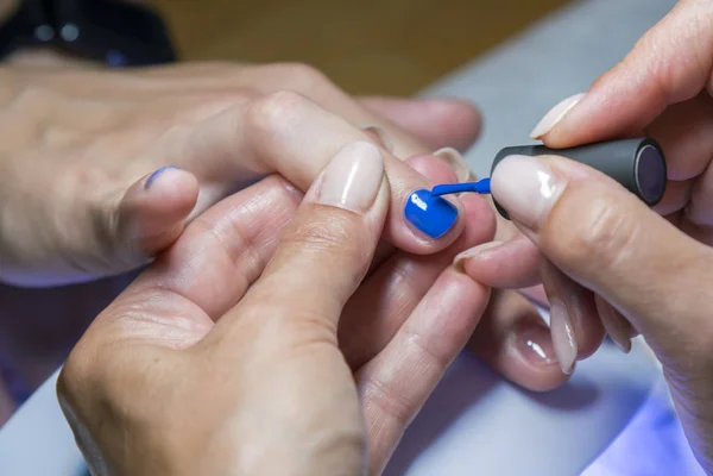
Q: Camera distance of the nail polish brush seen at x=600, y=157?
A: 226 mm
